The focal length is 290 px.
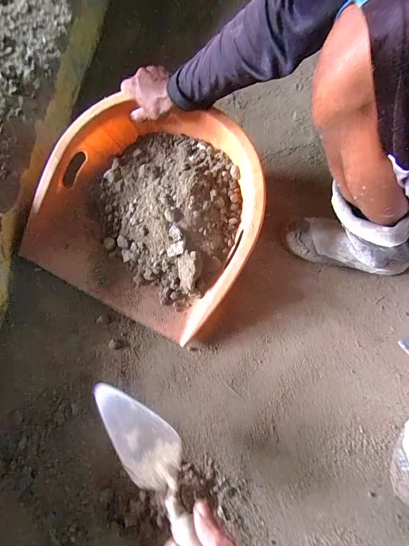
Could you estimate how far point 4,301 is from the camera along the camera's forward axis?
1.745 ft

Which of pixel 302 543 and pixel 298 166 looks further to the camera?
pixel 298 166

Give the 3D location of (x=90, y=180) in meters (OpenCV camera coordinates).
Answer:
(-0.241, -0.195, 0.614)

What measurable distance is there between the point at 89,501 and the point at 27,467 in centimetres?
11.5

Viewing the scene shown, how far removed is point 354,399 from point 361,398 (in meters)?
0.013

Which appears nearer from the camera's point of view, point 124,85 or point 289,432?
point 289,432

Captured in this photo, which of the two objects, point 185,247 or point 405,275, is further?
point 405,275

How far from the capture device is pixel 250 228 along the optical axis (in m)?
0.508

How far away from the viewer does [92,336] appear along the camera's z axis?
1.779 feet

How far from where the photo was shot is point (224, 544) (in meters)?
0.304

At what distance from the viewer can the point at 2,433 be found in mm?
485

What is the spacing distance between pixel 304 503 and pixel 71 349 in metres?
0.472

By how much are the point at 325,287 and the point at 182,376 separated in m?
0.339

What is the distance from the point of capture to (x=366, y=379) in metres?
0.535

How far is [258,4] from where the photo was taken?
34.2cm

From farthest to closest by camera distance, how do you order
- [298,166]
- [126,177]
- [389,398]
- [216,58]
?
1. [298,166]
2. [126,177]
3. [389,398]
4. [216,58]

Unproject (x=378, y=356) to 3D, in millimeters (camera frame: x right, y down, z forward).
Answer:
(329, 158, 551)

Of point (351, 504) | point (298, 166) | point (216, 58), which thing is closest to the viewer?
point (216, 58)

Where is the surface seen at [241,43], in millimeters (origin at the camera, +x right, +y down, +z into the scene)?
(49, -299, 384)

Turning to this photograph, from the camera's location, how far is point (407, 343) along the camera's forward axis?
1.352 feet

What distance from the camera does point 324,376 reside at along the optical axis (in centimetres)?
53.3

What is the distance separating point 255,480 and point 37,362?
0.434m

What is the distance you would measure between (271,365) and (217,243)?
24.9cm
